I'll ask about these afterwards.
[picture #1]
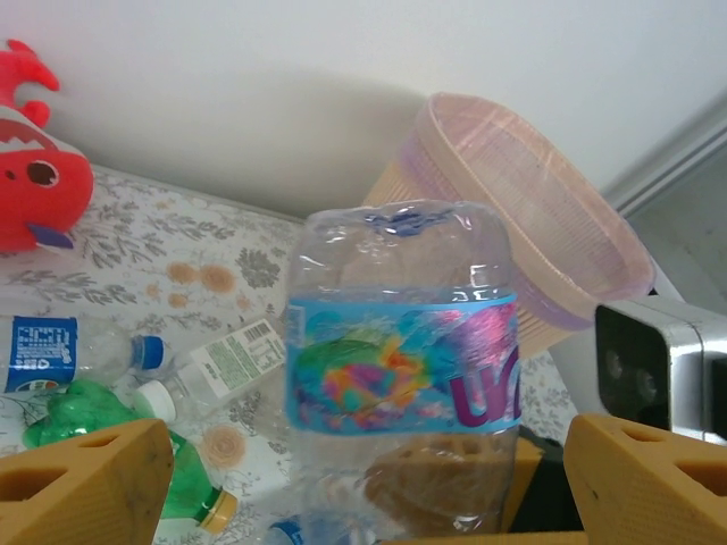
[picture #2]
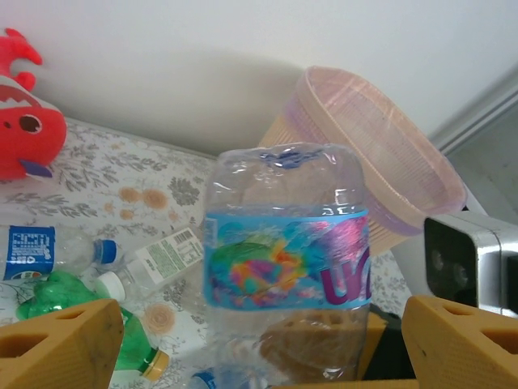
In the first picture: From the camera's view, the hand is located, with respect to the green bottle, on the right.
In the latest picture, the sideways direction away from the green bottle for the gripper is right.
